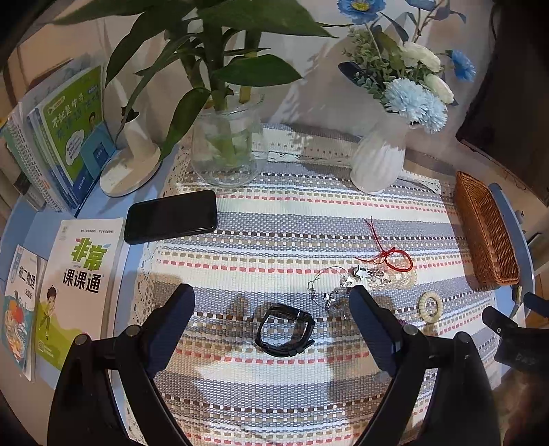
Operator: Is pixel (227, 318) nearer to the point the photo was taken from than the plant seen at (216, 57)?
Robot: No.
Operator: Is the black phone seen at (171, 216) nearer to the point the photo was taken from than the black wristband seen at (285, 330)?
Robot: No.
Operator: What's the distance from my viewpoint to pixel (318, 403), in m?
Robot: It's 0.190 m away.
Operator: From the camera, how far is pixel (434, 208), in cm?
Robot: It's 36.3 cm away.
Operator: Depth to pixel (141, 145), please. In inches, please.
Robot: 13.3 in.
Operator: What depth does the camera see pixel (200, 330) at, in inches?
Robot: 9.2 in or so.
